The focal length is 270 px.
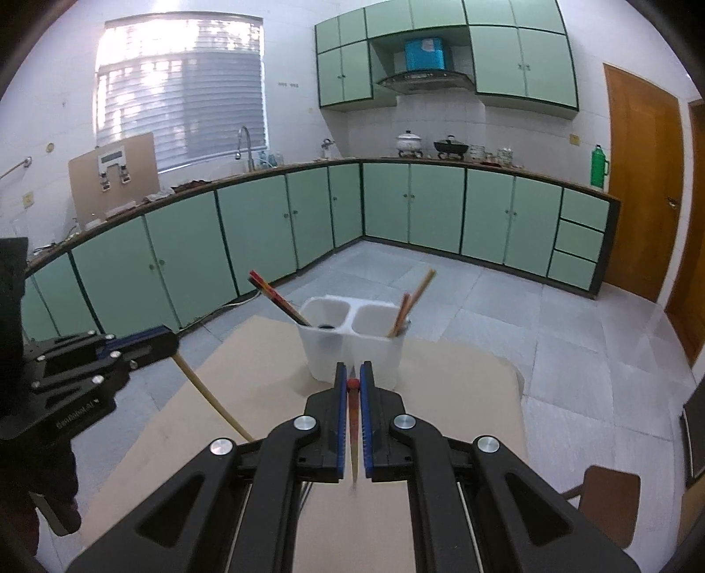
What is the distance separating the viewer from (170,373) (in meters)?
1.090

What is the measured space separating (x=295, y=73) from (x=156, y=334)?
275.2cm

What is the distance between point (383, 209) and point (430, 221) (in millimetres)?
445

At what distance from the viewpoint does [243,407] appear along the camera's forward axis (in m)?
0.384

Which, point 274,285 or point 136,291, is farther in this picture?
point 274,285

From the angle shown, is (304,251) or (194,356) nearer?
(194,356)

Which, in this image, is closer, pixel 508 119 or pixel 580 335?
pixel 580 335

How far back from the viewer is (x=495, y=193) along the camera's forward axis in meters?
1.620

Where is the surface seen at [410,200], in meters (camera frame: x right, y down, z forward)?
(0.473, -0.817, 2.081)

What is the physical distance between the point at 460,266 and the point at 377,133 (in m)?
1.661

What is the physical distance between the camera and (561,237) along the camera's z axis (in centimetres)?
142.9

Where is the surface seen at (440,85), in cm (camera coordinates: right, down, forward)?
(74.0, -180.7, 164.5)

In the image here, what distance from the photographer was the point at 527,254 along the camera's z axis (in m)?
1.663

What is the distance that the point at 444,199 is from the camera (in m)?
1.896

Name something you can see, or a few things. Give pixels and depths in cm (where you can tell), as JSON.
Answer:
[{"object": "red chopstick", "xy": [354, 423]}, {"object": "white two-compartment utensil holder", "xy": [355, 348], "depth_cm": 35.8}]

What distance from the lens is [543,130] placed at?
1475 mm

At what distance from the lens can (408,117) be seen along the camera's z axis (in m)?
2.163

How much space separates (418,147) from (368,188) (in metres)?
0.593
